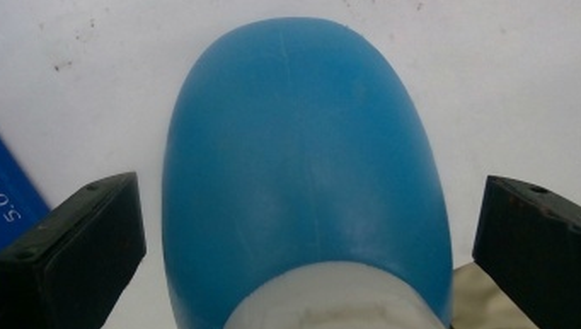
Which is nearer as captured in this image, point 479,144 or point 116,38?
point 116,38

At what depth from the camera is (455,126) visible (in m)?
0.234

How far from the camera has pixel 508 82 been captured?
231 mm

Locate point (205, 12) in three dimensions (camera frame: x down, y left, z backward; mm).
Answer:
(-79, 44, -189)

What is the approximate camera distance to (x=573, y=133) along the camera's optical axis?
24.7cm

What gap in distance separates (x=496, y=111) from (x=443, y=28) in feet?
0.211

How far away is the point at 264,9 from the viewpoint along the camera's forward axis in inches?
7.62

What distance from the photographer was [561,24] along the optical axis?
22.5 centimetres

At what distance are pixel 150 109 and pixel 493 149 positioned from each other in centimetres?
21.2

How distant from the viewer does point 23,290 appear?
0.058m

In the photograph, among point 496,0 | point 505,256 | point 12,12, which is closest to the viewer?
point 505,256

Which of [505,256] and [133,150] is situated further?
[133,150]

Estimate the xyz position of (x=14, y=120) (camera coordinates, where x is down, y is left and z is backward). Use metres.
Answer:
(-0.024, 0.151, -0.193)

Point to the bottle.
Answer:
(302,171)

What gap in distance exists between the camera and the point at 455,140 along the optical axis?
237 mm

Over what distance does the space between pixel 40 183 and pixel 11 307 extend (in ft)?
0.581

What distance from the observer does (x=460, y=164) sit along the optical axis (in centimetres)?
24.3
